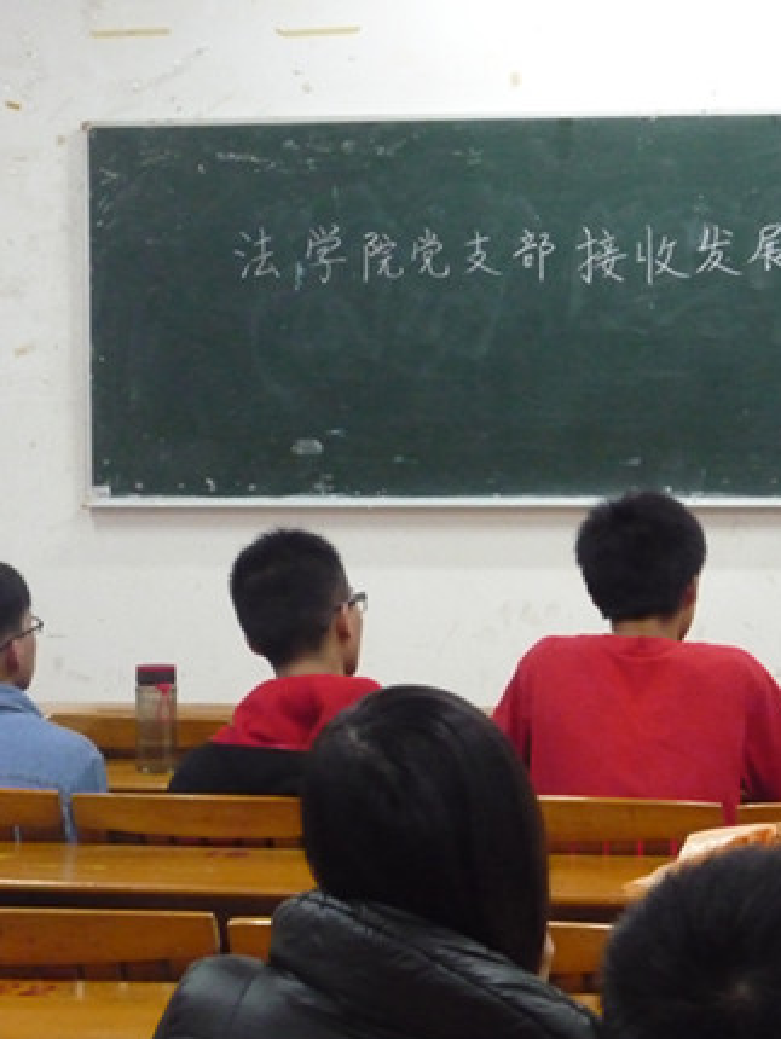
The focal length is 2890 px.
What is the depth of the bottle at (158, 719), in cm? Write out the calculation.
Edge pixels: (155, 663), (155, 773)
Actual span ≈ 19.3 cm
Span in pixels = 773 − 663 = 110 px
Depth = focal length × actual span ÷ span in pixels = 2890 × 19.3 ÷ 110 = 507.1 cm
